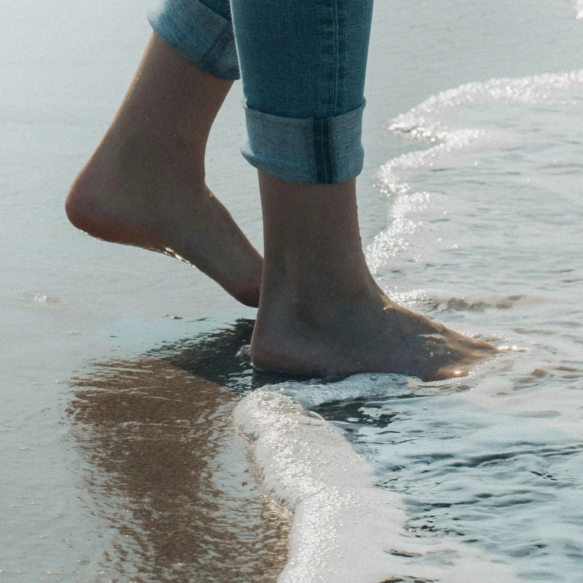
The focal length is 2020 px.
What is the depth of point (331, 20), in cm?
188.8
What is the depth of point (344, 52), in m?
1.91
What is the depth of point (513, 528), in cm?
168.3
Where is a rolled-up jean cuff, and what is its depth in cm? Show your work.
Position in the image: (305, 146)
Edge pixels: (247, 142), (363, 151)
Apparent size = √((363 - 247)² + (151 - 142)²) = 116 px
Physical size ≈ 11.0 cm
Depth = focal length × physical size / apparent size = 2020 × 11.0 / 116 = 191.6 cm
